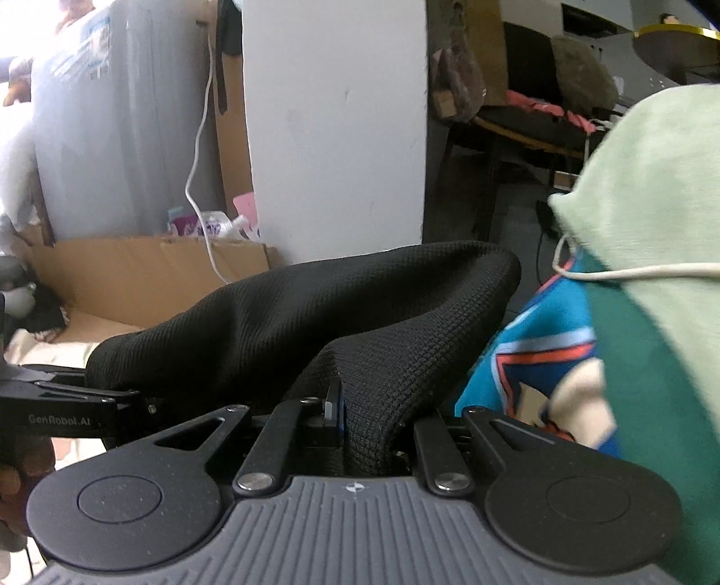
- What's the range from the camera to the surface at 391,50 (cm)? No need to be exact.
- 30 cm
- the surface at 351,121 further than 20 cm from cam
True or false?
- true
- i need the depth for the surface at 183,368
[cm] No need to be exact.
- 16 cm
- Find the distance between the surface at 304,257 and the camera. [cm] No need to be exact.
- 48 cm
